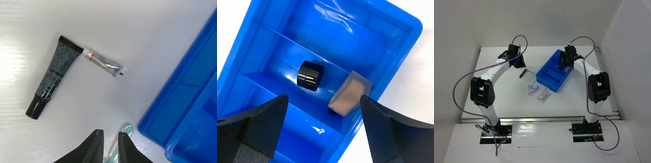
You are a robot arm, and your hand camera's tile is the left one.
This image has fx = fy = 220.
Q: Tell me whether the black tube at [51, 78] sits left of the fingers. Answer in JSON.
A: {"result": true}
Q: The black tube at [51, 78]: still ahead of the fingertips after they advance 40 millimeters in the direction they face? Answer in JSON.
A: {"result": true}
